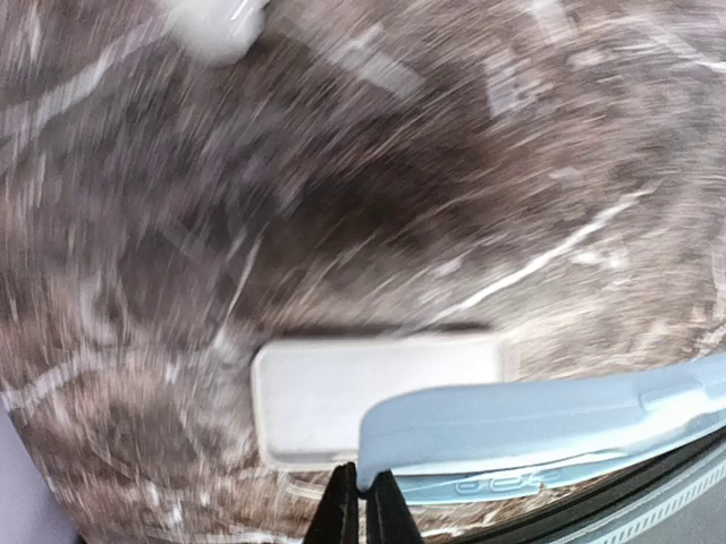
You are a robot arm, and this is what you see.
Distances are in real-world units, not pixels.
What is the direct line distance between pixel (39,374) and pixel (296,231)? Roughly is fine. Straight line: 0.23 m.
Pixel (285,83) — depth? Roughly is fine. I'd estimate 0.20 m.
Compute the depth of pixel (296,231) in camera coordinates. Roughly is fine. 0.21 m, roughly.
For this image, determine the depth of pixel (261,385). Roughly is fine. Looks like 0.22 m.
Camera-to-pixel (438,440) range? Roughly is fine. The camera is 0.09 m from pixel (438,440).
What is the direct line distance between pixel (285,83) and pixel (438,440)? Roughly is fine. Just about 0.19 m.
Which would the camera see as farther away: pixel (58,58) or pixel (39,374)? Pixel (39,374) is deeper.
